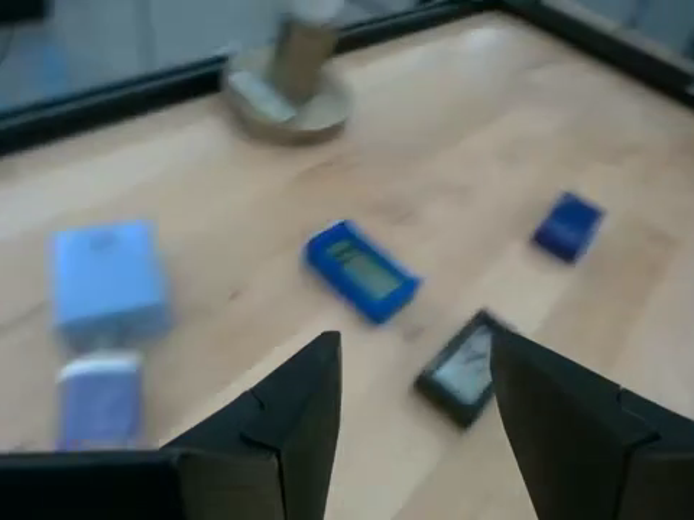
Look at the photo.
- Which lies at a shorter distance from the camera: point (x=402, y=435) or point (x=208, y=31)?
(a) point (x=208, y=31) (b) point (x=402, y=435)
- (b) point (x=402, y=435)
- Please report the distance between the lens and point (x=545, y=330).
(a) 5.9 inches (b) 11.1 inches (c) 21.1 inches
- (b) 11.1 inches
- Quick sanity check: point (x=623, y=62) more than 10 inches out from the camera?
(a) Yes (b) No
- (a) Yes
